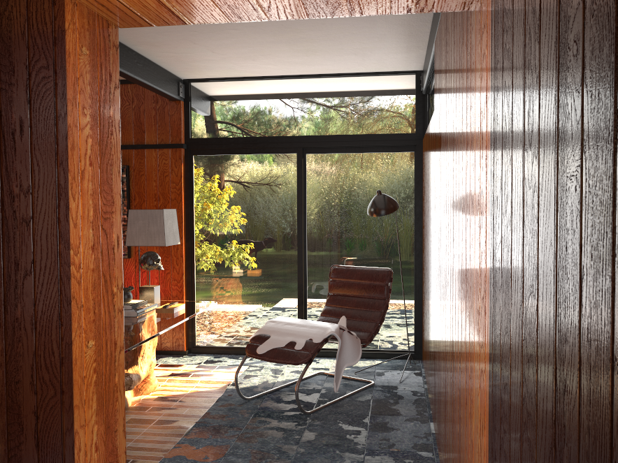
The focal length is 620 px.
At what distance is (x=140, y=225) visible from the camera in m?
4.62

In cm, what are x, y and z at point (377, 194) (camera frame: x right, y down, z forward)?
(55, -30, 494)

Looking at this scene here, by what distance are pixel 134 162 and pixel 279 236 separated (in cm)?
153

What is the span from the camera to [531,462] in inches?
41.8

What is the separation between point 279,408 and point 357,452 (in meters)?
0.89

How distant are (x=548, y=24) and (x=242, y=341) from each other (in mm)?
5131

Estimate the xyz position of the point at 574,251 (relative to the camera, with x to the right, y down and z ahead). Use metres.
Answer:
(0.35, 0.03, 0.81)

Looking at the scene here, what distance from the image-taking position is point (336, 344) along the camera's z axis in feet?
18.8

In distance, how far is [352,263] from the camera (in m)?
5.67

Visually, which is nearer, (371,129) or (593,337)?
(593,337)

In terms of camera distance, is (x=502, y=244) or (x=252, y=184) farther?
(x=252, y=184)

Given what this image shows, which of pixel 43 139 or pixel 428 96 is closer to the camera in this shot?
pixel 43 139

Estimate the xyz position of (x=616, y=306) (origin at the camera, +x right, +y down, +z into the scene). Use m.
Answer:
(0.32, 0.08, 0.65)

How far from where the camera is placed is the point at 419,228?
5.52 m

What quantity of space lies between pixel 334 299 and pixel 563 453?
14.2 ft

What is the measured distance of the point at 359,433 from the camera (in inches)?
148

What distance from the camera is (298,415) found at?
4.08 metres

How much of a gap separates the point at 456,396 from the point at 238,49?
3270 millimetres

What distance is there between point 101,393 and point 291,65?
12.9ft

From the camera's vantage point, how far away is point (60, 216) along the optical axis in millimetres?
1648

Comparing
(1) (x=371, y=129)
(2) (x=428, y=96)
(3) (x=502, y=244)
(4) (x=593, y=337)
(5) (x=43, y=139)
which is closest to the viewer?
(4) (x=593, y=337)

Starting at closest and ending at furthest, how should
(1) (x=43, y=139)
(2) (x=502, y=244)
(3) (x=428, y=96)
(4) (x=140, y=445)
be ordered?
(2) (x=502, y=244) → (1) (x=43, y=139) → (4) (x=140, y=445) → (3) (x=428, y=96)

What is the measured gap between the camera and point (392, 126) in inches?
218
